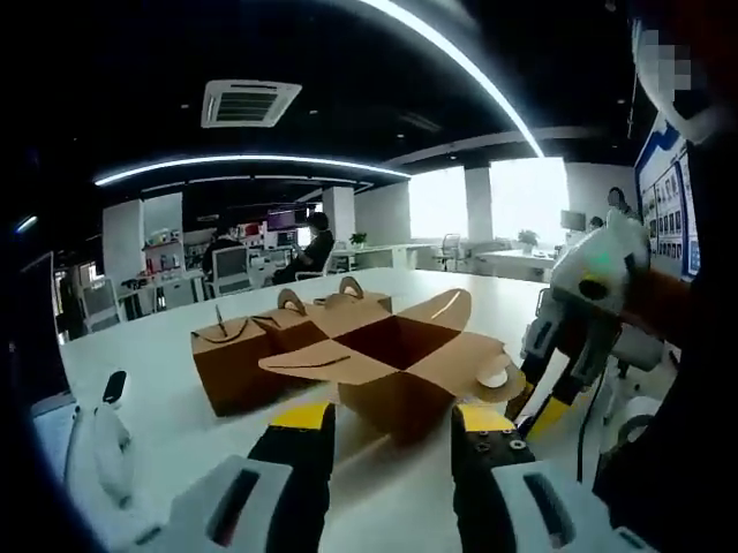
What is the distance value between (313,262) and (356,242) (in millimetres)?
2178

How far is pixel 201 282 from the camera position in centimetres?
249.1

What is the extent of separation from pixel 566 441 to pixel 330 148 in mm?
4356

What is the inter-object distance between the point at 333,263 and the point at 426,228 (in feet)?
7.04

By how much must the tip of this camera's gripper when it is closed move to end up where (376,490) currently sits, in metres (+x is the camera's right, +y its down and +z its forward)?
(-0.006, 0.097, 0.019)

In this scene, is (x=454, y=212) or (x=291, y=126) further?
(x=454, y=212)

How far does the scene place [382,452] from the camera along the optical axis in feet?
0.60

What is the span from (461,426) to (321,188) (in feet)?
21.05

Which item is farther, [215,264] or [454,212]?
[454,212]

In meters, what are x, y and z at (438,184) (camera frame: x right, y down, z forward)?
(1.059, -2.350, 4.648)

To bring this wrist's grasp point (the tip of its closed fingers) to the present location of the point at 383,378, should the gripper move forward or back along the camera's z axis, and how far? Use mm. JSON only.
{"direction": "forward", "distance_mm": 53}

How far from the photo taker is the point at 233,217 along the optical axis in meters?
4.70

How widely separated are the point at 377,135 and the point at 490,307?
370.3 centimetres

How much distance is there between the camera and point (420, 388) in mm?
179

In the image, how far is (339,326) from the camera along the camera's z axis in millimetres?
261

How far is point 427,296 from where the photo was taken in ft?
2.34

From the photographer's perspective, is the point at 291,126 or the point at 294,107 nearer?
the point at 294,107

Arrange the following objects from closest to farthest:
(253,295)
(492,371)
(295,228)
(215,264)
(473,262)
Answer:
(492,371) → (253,295) → (215,264) → (295,228) → (473,262)

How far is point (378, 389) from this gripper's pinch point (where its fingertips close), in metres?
0.07

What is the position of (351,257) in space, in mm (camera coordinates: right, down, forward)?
(-649, -690, 4191)

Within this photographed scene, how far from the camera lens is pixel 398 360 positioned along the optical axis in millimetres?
304

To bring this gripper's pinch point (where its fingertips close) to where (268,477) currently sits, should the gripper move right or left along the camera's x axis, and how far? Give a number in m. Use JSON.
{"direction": "left", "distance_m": 0.031}

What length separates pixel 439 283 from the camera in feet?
2.89

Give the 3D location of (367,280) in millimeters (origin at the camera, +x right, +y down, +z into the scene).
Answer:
(-88, -69, 1016)

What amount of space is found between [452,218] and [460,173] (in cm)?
96.2

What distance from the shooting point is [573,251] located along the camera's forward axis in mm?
144

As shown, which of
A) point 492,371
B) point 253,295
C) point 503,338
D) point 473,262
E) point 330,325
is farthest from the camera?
point 473,262
